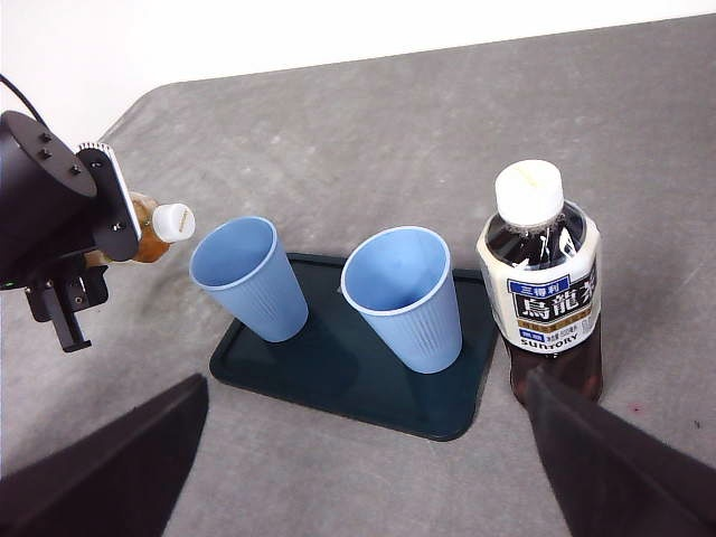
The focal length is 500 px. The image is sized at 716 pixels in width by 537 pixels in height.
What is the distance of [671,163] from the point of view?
1.578 ft

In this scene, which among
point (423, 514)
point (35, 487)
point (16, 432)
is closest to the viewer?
point (35, 487)

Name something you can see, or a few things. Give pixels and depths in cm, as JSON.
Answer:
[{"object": "tray", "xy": [337, 370], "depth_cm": 44.9}]

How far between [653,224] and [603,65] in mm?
263

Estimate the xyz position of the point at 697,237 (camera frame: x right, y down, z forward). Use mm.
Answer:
(277, -24, 424)

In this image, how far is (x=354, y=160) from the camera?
64.7 centimetres

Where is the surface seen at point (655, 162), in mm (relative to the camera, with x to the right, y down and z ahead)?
(277, -100, 489)

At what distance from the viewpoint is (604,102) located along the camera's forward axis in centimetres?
56.6

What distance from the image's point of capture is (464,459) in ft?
1.22

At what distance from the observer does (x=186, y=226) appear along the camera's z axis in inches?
15.53

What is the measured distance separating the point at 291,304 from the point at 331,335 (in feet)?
0.16

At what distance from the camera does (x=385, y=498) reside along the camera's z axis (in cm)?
37.0

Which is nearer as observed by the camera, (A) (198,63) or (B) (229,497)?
(B) (229,497)

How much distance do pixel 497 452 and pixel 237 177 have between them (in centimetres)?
51.0

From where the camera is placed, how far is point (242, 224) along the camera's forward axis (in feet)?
1.51

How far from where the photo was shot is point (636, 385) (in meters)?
0.37

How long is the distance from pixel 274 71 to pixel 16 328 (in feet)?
1.85

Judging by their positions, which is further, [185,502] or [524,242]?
[185,502]
